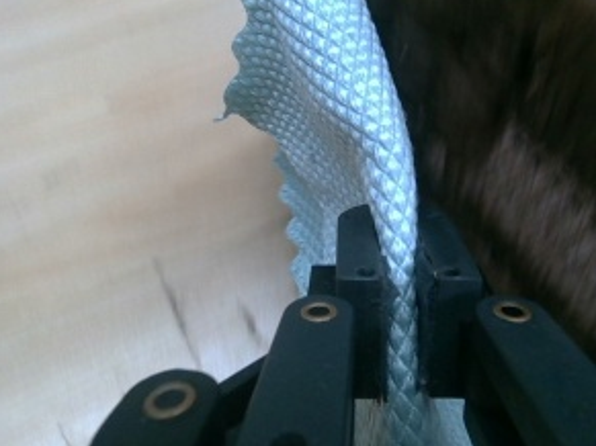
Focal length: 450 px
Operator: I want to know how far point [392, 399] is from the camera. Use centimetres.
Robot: About 8.3 centimetres from the camera.
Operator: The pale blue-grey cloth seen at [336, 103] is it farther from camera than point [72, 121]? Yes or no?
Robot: No
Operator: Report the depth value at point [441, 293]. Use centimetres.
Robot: Around 7.5 centimetres.
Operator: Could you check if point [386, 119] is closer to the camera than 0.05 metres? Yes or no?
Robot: No
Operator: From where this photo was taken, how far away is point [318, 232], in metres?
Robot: Its depth is about 0.160 metres.
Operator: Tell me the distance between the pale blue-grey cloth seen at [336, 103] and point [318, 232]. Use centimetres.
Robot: Approximately 7.4 centimetres.
